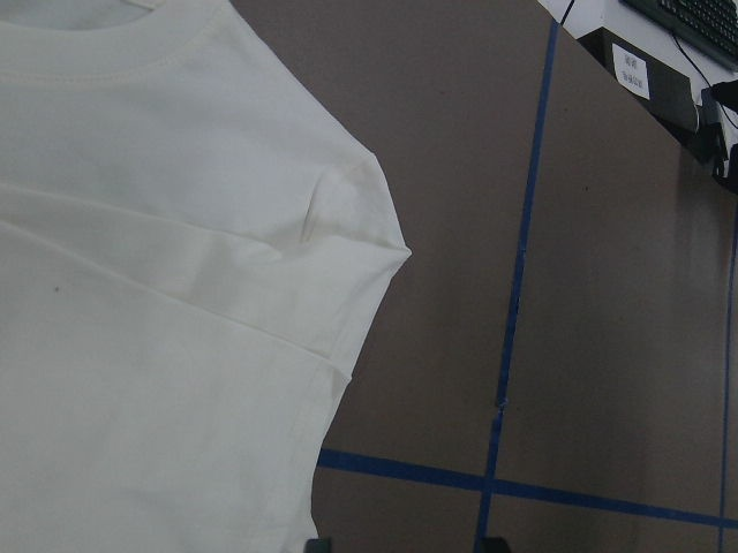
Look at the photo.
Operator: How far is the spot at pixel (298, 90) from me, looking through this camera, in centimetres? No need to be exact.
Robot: 31
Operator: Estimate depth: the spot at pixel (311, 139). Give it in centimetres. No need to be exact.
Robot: 31
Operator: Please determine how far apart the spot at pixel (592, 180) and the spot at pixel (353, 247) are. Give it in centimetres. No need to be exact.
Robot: 28
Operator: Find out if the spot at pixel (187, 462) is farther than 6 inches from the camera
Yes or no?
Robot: Yes.
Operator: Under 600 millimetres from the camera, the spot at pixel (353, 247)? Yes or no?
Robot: Yes.
